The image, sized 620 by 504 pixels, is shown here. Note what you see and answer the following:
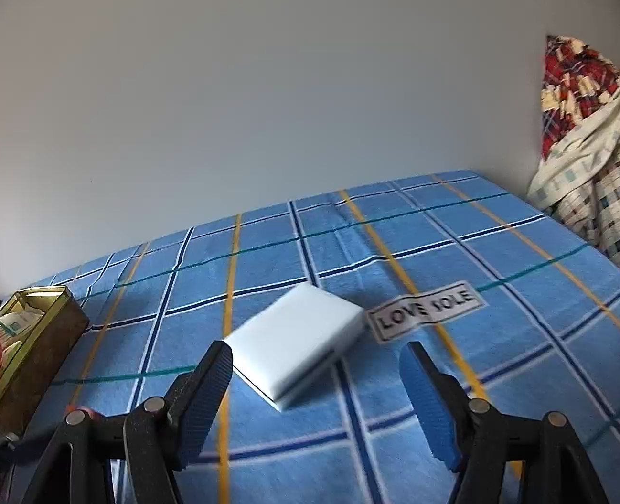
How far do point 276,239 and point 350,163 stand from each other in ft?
0.582

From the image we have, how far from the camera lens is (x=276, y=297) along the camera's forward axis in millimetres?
253

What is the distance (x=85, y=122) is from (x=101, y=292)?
0.261 meters

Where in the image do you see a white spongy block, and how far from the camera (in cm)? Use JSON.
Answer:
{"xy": [297, 341], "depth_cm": 17.3}

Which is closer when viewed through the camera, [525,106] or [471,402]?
[471,402]

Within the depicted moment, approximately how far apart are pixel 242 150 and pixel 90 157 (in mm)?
251

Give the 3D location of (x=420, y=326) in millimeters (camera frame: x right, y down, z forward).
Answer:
(77, 51, 190)

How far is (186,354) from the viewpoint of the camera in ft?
0.691

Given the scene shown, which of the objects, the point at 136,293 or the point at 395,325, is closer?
the point at 395,325

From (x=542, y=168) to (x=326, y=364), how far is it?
0.587 m

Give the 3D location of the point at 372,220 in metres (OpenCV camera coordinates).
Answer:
(0.074, -0.037, 0.341)

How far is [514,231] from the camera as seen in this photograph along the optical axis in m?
0.272

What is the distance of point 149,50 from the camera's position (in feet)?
0.956

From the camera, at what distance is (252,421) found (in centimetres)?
15.3

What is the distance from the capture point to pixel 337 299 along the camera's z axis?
0.199 m

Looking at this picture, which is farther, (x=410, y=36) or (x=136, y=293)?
(x=410, y=36)

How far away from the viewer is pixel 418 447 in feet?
0.395

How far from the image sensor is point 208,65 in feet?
1.062

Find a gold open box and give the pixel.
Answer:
(39, 336)

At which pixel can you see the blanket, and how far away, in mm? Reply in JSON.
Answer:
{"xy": [527, 322], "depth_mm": 170}
